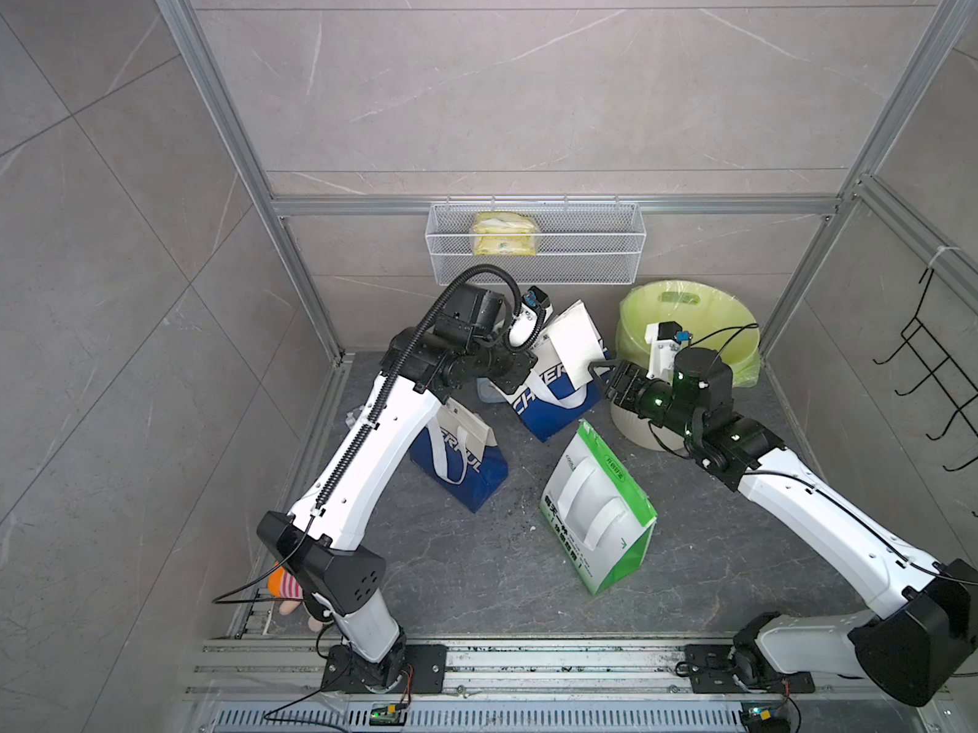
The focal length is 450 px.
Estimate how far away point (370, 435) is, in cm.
45.6
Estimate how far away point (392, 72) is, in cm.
76.4
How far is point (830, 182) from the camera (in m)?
0.920
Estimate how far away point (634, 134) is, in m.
0.843
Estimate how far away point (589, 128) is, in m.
0.834
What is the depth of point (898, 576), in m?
0.416
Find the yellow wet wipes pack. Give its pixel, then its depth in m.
(495, 234), 0.888 m
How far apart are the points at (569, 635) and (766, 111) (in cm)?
102.0
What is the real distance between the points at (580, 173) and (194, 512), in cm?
93.8
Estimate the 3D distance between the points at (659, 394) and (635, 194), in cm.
51.0
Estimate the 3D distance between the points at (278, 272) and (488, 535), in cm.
75.2
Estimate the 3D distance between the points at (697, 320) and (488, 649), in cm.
77.4
